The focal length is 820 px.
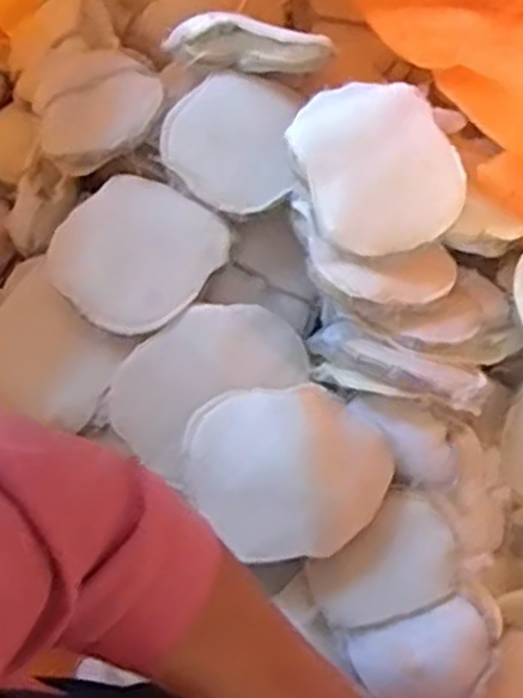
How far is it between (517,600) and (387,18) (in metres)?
0.547

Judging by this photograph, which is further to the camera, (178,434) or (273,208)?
(273,208)

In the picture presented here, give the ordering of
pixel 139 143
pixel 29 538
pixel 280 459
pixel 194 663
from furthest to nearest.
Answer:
pixel 139 143
pixel 280 459
pixel 194 663
pixel 29 538

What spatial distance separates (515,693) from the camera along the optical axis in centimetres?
73.8

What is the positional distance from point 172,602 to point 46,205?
1.842 ft

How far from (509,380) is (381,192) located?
253 millimetres

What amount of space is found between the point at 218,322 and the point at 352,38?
0.495m

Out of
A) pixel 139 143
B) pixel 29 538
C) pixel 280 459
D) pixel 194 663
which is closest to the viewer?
pixel 29 538

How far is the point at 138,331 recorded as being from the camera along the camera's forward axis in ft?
2.486

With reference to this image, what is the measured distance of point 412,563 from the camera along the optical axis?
70.3 centimetres

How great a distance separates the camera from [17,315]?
778 millimetres

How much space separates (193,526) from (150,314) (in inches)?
14.70

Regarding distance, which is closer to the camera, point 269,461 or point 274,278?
point 269,461

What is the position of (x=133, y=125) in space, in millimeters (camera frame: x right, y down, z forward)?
(-128, -223, 807)

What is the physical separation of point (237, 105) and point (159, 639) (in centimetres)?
57.2

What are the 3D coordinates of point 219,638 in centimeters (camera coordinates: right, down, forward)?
(-2.0, 14.1, 41.8)

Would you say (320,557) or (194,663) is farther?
(320,557)

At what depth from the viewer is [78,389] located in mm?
756

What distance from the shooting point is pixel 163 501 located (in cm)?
40.4

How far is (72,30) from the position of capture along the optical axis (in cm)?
94.0

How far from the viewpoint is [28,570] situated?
31.6 centimetres

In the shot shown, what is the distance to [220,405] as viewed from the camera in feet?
2.366

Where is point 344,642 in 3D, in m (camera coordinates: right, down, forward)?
(0.070, 0.244, 0.706)
